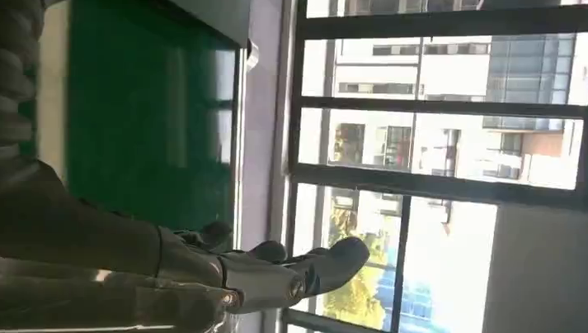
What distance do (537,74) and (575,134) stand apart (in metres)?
0.426

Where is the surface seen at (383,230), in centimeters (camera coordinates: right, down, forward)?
(65.9, 47.4, 268.3)

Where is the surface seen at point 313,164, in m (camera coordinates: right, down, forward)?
(0.152, -0.014, 2.840)

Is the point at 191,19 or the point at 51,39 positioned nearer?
the point at 51,39

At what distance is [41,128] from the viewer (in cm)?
38.1

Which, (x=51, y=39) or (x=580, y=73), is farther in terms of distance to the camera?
(x=580, y=73)

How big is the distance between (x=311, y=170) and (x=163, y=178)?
2.268 m

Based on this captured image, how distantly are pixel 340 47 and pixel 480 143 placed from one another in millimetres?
1217

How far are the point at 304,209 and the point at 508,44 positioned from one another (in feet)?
5.984

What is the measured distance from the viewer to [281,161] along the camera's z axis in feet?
8.506

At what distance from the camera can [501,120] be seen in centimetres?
239.8

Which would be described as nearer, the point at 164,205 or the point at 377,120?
the point at 164,205

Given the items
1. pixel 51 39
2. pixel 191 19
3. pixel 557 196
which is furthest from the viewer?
pixel 557 196

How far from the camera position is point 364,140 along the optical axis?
2729 millimetres

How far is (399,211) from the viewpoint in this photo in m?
2.639

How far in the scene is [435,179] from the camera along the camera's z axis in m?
2.528

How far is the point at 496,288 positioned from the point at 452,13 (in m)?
1.804

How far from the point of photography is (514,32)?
7.617 feet

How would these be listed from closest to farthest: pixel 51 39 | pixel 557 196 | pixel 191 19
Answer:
pixel 51 39
pixel 191 19
pixel 557 196

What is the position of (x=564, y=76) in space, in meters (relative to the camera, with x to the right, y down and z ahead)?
(1.660, -0.554, 2.246)

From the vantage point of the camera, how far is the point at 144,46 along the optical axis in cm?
51.7

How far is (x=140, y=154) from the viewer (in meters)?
0.540

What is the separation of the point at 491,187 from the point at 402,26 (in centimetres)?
127.2
